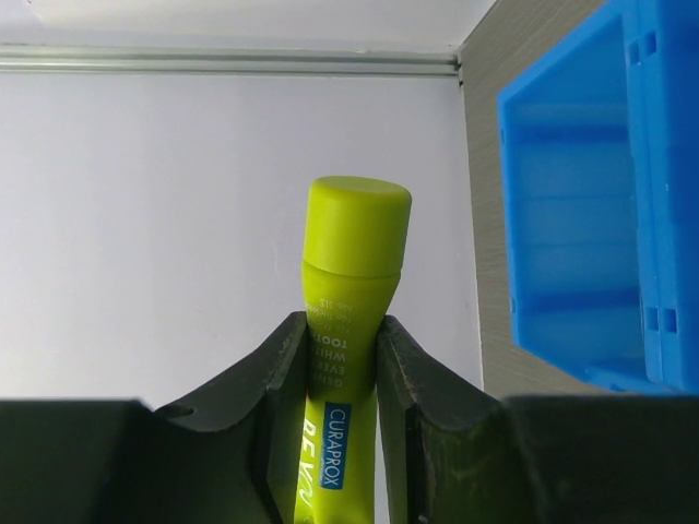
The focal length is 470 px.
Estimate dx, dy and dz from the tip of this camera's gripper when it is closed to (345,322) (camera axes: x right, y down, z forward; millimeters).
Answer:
(2, -4, -22)

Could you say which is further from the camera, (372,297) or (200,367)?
(200,367)

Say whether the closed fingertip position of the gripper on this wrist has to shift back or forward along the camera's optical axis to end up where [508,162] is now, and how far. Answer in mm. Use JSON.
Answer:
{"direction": "forward", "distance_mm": 219}

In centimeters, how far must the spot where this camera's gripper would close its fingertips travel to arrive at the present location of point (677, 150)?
18.8

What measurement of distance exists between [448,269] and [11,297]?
0.672 m

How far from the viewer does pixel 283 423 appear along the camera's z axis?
9.1 centimetres

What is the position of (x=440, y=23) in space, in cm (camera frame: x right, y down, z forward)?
(13.3, -34.7, 68.6)

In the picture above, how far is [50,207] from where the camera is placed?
0.705 meters

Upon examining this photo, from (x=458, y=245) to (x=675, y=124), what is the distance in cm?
55.8

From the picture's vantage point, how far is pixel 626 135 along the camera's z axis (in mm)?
358

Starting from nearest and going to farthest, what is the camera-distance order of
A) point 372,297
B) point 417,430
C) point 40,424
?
point 40,424 < point 417,430 < point 372,297

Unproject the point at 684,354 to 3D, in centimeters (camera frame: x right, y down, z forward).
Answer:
(15.6, 4.3, 21.8)

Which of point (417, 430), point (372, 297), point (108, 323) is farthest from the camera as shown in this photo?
point (108, 323)

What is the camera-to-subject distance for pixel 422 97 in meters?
0.793

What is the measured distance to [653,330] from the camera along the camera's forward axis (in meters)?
0.232

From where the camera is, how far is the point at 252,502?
6.4 cm

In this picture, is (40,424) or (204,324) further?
(204,324)

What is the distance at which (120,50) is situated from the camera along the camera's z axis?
71.0cm

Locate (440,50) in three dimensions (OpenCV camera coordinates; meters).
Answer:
(0.147, -0.341, 0.764)

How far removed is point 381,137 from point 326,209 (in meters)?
0.689

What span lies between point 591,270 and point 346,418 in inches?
12.23

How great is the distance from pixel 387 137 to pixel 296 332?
699 millimetres

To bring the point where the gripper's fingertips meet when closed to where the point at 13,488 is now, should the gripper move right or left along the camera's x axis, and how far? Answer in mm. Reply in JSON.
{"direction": "left", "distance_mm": 19}

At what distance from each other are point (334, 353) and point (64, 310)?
711 mm

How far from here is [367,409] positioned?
0.139 meters

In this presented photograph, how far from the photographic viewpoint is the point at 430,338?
0.776 metres

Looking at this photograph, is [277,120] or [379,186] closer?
[379,186]
